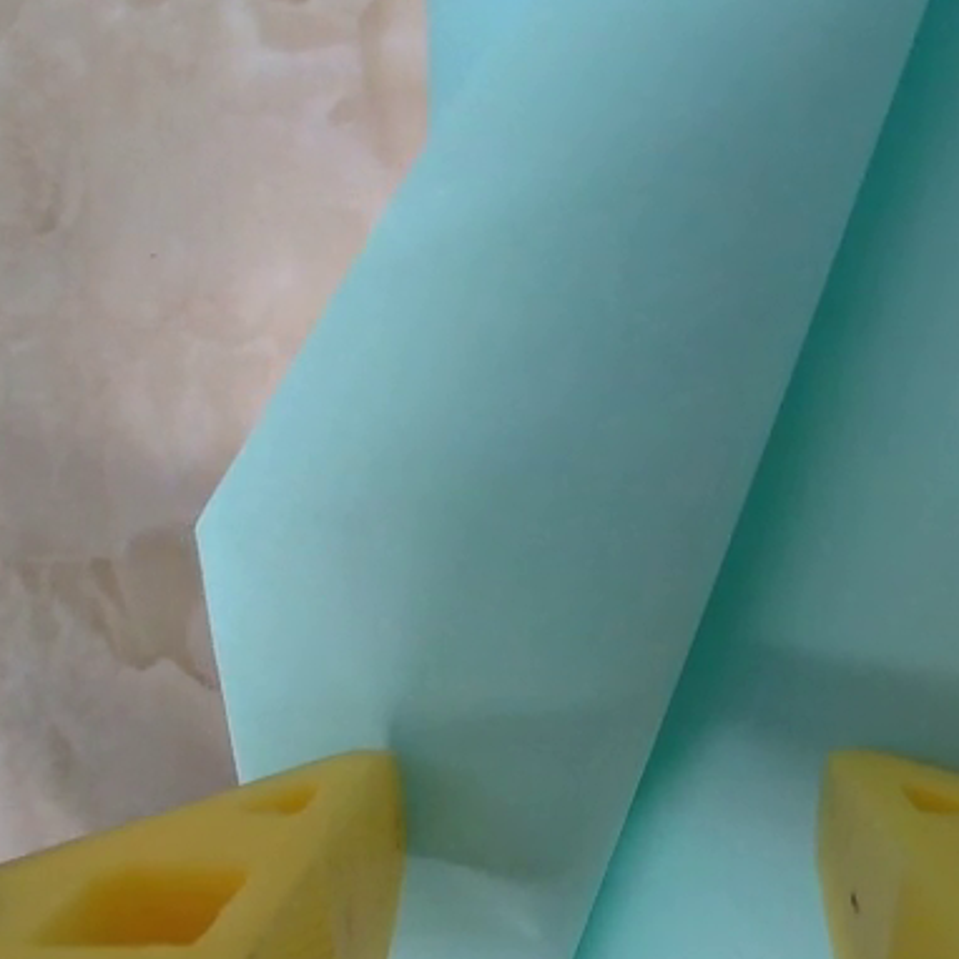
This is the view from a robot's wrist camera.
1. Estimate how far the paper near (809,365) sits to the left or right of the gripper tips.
0.019 m to the right
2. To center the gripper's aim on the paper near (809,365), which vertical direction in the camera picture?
up
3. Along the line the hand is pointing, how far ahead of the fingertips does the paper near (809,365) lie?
about 0.018 m
